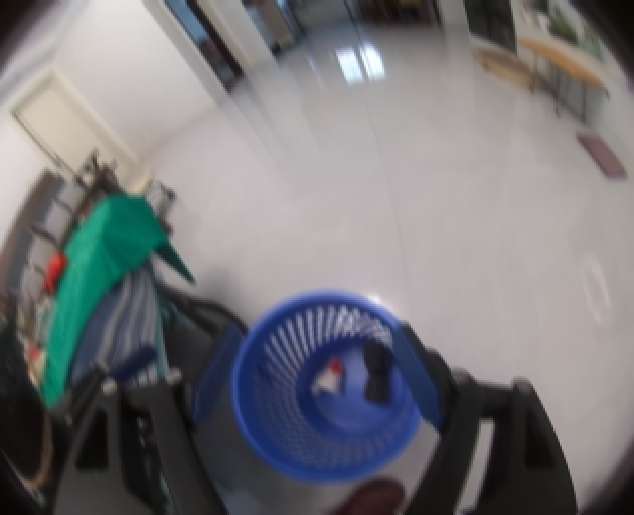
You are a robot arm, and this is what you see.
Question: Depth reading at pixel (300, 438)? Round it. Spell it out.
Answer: thirty-two centimetres

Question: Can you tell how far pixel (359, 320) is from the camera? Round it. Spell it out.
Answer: thirty-seven centimetres

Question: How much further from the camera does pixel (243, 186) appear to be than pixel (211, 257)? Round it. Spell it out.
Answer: fifteen centimetres

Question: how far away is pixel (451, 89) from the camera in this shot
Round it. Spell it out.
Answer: eighty-nine centimetres

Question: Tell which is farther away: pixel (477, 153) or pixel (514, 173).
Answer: pixel (477, 153)

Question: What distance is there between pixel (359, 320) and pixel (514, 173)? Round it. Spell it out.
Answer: seventy-three centimetres

